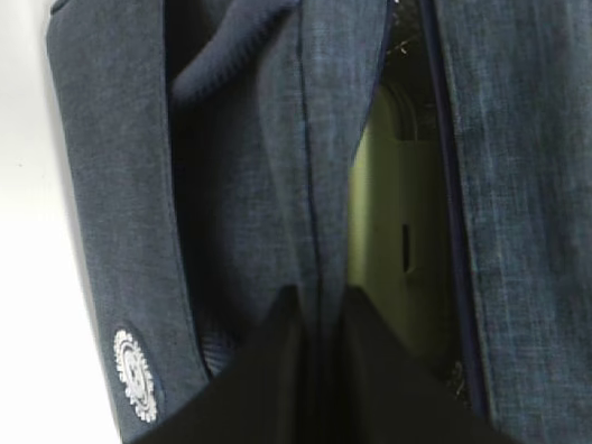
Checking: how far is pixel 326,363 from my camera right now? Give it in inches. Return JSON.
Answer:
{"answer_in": 3.9}
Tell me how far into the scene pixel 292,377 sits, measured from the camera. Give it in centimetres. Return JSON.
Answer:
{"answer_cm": 8.4}
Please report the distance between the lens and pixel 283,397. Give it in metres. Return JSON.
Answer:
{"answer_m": 0.077}
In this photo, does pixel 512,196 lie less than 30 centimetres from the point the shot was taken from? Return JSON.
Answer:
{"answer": true}
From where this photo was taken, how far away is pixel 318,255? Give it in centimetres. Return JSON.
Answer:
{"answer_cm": 10.0}
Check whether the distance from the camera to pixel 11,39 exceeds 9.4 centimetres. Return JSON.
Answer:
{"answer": true}
